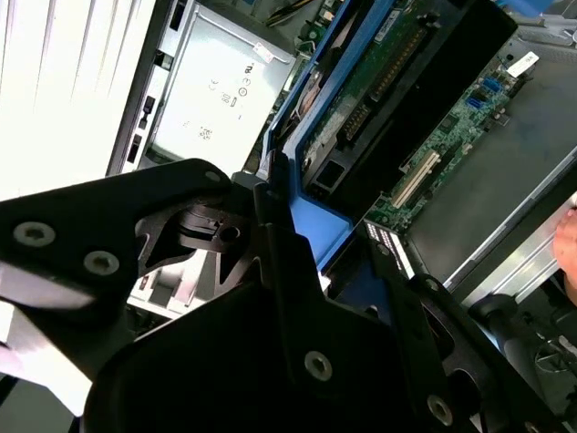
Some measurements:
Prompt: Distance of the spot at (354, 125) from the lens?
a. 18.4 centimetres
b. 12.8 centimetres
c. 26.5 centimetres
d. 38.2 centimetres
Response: b.

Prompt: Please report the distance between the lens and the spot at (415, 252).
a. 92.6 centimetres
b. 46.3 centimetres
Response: b.

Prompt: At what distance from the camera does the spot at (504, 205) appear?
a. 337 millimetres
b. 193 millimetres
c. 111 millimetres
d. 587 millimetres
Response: a.

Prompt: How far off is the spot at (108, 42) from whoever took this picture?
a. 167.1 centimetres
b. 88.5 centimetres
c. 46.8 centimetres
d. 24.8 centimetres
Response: d.

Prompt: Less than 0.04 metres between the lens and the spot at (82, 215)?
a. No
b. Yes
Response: a.

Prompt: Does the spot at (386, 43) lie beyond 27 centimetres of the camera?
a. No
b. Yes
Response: a.

